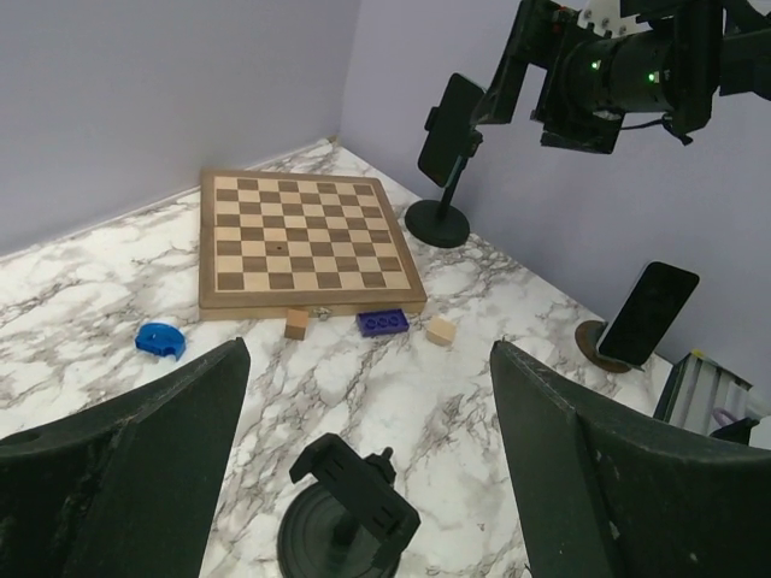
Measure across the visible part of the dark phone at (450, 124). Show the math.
True size: about 14.7 cm
Edge pixels: (435, 182), (463, 76)
Apparent size = sqrt((463 - 435)^2 + (182 - 76)^2) = 110 px
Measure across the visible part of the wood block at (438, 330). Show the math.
True size: about 3.7 cm
Edge pixels: (428, 325), (454, 338)
Apparent size = sqrt((454 - 428)^2 + (338 - 325)^2) = 29 px
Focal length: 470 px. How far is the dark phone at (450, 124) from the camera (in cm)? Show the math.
Depth = focal length * true size / apparent size = 470 * 14.7 / 110 = 62.8 cm
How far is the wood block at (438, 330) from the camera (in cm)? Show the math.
Depth = focal length * true size / apparent size = 470 * 3.7 / 29 = 60.0 cm
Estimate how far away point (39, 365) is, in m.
0.47
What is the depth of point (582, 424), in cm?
8.4
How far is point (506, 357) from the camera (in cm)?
13.5
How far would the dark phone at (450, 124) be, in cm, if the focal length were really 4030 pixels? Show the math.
Depth = focal length * true size / apparent size = 4030 * 14.7 / 110 = 538.6 cm
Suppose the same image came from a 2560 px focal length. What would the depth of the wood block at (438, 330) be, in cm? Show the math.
Depth = focal length * true size / apparent size = 2560 * 3.7 / 29 = 326.6 cm
